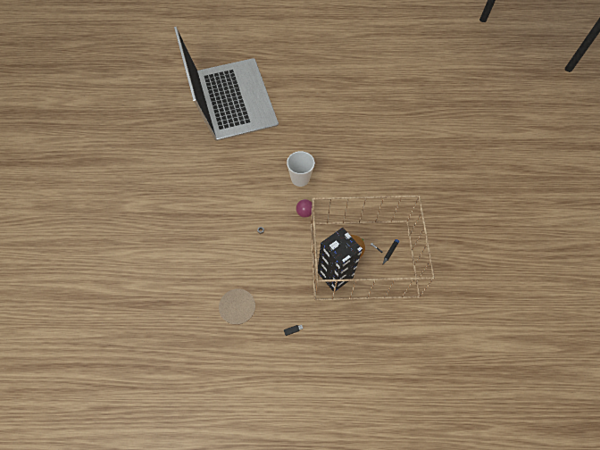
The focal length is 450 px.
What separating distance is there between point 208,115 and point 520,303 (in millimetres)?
1130

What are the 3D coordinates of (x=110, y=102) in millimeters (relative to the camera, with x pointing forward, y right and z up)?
(1632, -687, 445)

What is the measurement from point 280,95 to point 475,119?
693 millimetres

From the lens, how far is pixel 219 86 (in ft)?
5.426

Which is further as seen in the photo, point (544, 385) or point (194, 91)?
point (194, 91)

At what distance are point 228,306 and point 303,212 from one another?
358 mm

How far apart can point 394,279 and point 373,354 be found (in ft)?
0.740

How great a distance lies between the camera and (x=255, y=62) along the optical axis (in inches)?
67.32

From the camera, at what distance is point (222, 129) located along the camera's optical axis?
1.563 meters

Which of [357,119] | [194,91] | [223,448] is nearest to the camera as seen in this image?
[223,448]

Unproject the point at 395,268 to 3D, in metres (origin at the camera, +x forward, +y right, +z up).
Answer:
(1.349, 0.280, -0.128)

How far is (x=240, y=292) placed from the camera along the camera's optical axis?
1.305m

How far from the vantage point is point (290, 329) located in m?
1.250

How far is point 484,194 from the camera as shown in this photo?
1.469m

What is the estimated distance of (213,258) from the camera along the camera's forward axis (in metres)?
1.356

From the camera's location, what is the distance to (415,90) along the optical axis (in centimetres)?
166.9

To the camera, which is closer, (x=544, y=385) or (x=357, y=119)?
(x=544, y=385)

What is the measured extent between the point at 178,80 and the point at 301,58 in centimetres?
47.3

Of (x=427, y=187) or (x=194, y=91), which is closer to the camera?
(x=194, y=91)

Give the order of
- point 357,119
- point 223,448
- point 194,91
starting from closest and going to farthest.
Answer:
point 223,448
point 194,91
point 357,119

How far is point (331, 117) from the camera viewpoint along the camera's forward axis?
1.608m

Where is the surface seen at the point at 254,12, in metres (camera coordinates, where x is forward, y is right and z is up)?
(1.858, -0.185, 0.871)

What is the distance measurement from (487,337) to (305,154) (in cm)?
74.6
